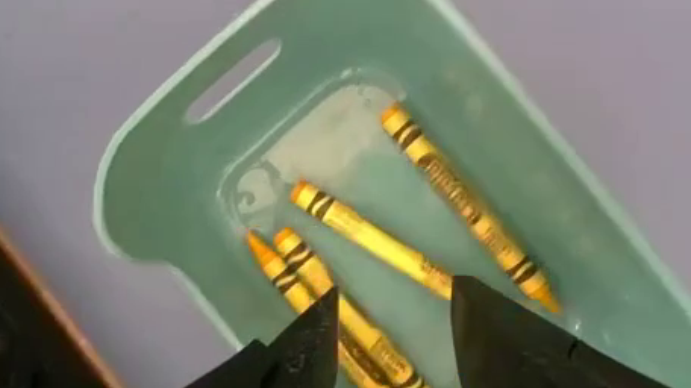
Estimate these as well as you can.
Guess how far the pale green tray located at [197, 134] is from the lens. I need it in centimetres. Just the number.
15.6
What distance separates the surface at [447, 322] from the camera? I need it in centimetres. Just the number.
18.1
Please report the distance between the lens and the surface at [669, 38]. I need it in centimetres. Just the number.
17.1
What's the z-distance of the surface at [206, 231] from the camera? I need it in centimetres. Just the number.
18.0
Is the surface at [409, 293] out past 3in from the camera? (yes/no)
yes
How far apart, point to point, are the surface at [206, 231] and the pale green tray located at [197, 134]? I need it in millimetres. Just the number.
41
